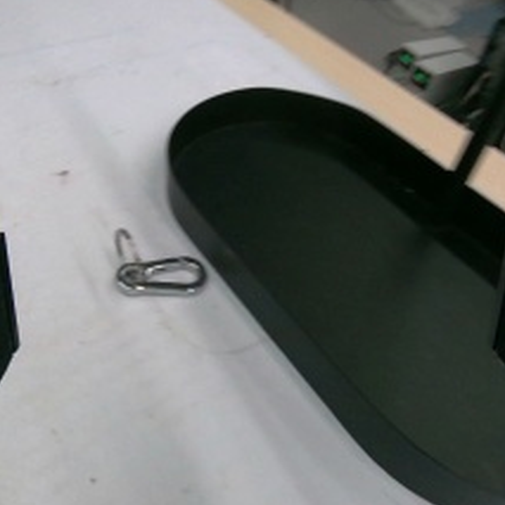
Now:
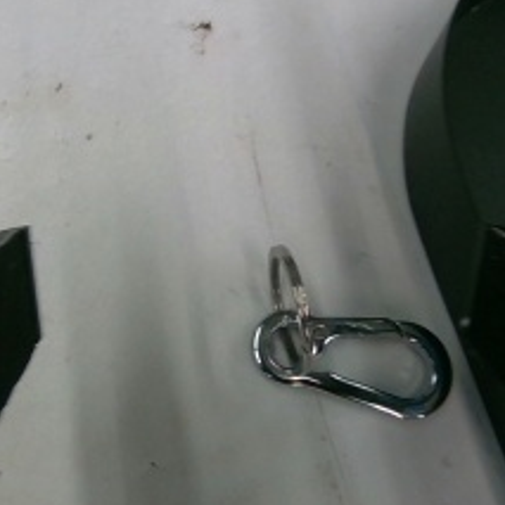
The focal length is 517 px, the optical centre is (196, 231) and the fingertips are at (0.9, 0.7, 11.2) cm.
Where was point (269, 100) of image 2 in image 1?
[102, 195]
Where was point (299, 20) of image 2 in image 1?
[109, 163]
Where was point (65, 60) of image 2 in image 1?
out of view
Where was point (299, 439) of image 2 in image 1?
[148, 314]
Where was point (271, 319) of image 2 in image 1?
[121, 268]
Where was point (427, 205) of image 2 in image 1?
[184, 219]
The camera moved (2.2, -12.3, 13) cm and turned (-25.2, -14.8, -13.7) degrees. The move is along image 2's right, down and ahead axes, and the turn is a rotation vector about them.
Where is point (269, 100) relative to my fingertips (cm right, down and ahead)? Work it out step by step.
In image 1: (102, 195)
Lens distortion: small
Corrected for the turn = (102, 195) rotated by (25.2, 14.8, 13.7) degrees = (277, -63)
Shift in y = -63 - 100 = -163 px
Pixels from centre = -63 - 231 = -294 px
Depth = (focal length × move down - pixels from centre × move ahead) / shift = (517 × (-12.3) - (-294) × 13) / (-163) = (-6359.1 - (-3822)) / (-163) = -2537.1 / (-163) = 15.6 cm
Right of the camera = (x - centre x) × depth / focal length = (269 - 196) × 15.6 / 517 = 2.2 cm
Down from the camera = (y - centre y) × depth / focal length = (100 - 231) × 15.6 / 517 = -4.0 cm
Offset = (right, down, depth) - fingertips = (2.2, -4.0, 15.6) - (0.9, 0.7, 11.2) = (1.3, -4.7, 4.4) cm
Is that point where the fingertips would close? no
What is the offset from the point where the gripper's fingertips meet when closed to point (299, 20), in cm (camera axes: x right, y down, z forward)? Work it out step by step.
In image 1: (109, 163)
Lens distortion: small
Corrected for the turn = (109, 163) rotated by (25.2, 14.8, 13.7) degrees = (294, -105)
Shift in y = -105 - 20 = -125 px
Pixels from centre = -105 - 231 = -336 px
Depth = (focal length × move down - pixels from centre × move ahead) / shift = (517 × (-12.3) - (-336) × 13) / (-125) = (-6359.1 - (-4368)) / (-125) = -1991.1 / (-125) = 15.9 cm
Right of the camera = (x - centre x) × depth / focal length = (299 - 196) × 15.9 / 517 = 3.2 cm
Down from the camera = (y - centre y) × depth / focal length = (20 - 231) × 15.9 / 517 = -6.5 cm
Offset = (right, down, depth) - fingertips = (3.2, -6.5, 15.9) - (0.9, 0.7, 11.2) = (2.3, -7.2, 4.7) cm
Is that point where the fingertips would close? no
